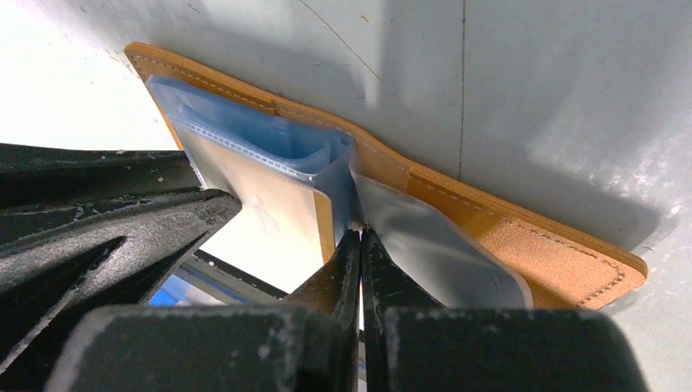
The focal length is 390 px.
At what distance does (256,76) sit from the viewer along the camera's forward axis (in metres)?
0.112

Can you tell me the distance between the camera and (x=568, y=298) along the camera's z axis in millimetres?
106

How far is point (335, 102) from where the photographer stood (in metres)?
0.103

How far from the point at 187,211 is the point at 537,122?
10.0cm

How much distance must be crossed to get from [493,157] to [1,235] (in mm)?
119

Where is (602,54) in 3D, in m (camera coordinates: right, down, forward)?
(0.042, -0.023, 0.061)

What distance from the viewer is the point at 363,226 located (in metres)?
0.132

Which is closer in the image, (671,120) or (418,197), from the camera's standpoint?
(671,120)

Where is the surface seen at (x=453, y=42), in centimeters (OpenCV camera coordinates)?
(2.1, -3.0, 7.3)

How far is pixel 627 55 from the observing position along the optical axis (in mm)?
59

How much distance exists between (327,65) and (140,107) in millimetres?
112

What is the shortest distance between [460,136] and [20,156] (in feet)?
0.402

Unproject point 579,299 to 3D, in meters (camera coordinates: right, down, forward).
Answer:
(0.064, 0.029, 0.103)

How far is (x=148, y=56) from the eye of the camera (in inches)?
4.98

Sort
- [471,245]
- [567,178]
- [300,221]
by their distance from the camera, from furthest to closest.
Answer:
[300,221], [471,245], [567,178]

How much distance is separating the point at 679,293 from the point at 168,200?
0.140 m

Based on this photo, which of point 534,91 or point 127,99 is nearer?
point 534,91

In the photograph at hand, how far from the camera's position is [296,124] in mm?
112

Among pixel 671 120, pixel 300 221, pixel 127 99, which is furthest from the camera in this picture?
pixel 127 99

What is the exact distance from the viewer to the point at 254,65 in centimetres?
10.9

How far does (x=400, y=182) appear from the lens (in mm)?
107

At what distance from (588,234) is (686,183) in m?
0.025

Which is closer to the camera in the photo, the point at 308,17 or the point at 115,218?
the point at 308,17
